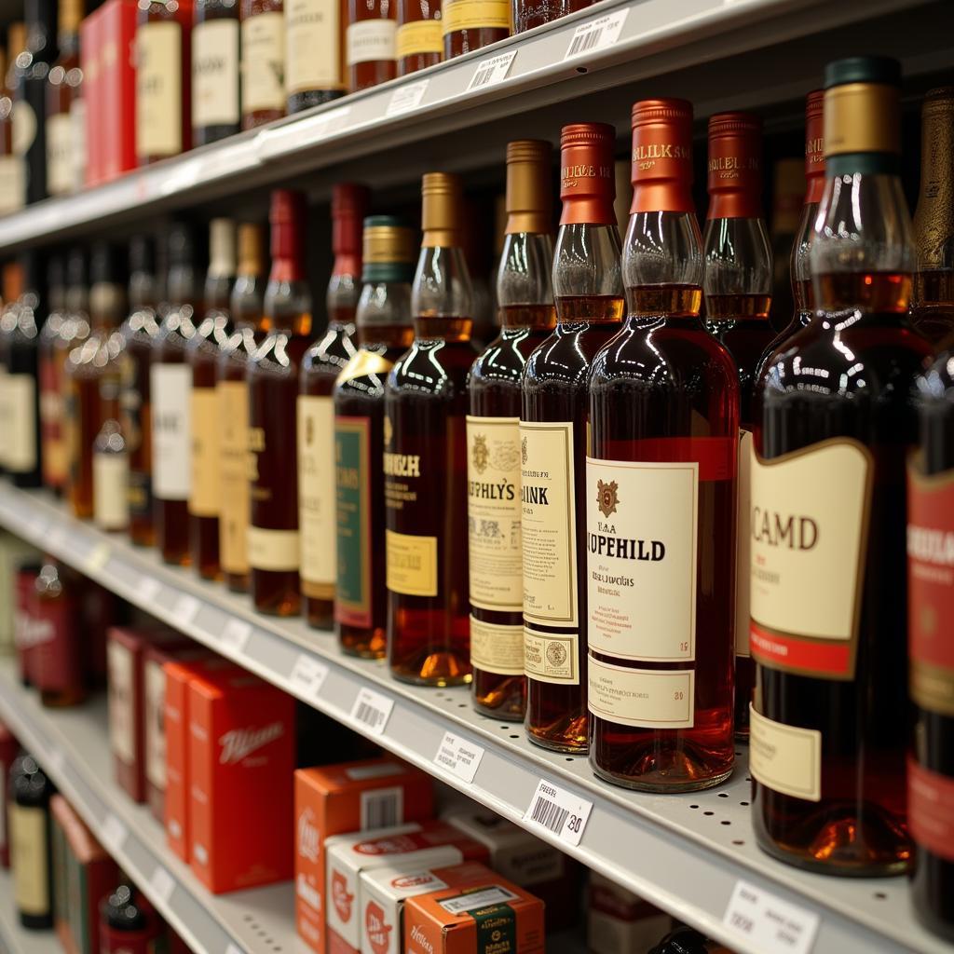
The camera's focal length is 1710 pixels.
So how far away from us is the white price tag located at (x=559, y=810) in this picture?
approx. 0.779 m
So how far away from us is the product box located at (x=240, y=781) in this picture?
approx. 1.194 m
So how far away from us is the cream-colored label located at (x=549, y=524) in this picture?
approx. 0.827 m
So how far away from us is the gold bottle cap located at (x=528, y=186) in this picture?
approx. 0.854 m
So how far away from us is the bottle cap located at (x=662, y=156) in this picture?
approx. 0.750 m
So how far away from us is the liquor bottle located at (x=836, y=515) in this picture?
approx. 0.667 m
